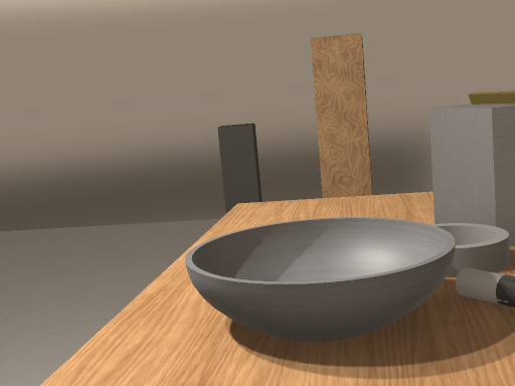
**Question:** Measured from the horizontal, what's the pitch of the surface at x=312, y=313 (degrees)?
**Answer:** 59 degrees

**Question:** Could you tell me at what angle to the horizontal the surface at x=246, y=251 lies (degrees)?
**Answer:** 64 degrees

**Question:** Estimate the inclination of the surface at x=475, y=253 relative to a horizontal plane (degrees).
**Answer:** 90 degrees

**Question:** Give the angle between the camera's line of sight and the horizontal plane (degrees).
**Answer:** 9 degrees

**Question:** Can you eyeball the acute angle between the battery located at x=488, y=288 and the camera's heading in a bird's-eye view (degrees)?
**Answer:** 37 degrees

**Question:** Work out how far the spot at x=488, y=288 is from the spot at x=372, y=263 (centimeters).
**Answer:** 9.8cm

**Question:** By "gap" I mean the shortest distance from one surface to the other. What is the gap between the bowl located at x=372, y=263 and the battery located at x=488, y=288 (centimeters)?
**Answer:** 1.9cm

